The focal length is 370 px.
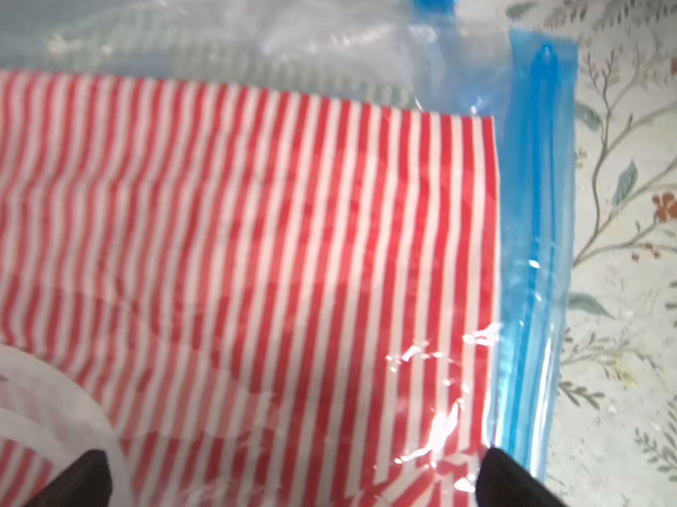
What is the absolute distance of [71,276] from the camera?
141 millimetres

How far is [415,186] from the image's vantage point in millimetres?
160

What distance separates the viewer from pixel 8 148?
0.147 metres

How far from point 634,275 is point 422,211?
13.4cm

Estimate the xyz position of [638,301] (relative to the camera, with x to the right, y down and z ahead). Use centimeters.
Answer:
(15.1, 2.3, 21.2)

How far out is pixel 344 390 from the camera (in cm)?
14.7

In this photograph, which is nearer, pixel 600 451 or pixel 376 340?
pixel 376 340

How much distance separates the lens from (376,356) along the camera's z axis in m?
0.149

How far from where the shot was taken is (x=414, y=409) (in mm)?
147

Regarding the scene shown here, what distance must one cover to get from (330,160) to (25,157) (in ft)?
0.436

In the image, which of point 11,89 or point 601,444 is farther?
point 601,444

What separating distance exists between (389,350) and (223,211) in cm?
8.5

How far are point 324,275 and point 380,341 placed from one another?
0.107 ft

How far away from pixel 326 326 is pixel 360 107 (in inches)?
3.48

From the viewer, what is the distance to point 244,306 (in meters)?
0.146

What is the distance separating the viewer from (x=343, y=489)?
0.142 meters

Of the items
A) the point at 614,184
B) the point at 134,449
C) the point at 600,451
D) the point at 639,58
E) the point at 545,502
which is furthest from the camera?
the point at 639,58

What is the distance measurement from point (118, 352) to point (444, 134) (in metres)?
0.162

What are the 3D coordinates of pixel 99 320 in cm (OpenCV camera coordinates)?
(-9.8, 2.6, 14.2)

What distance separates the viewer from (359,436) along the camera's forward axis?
0.145 meters

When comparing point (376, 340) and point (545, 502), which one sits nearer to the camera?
point (545, 502)

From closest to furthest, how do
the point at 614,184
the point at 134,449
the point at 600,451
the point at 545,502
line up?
the point at 545,502
the point at 134,449
the point at 600,451
the point at 614,184

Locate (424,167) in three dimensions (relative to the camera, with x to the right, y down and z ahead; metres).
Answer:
(0.035, -0.034, 0.162)
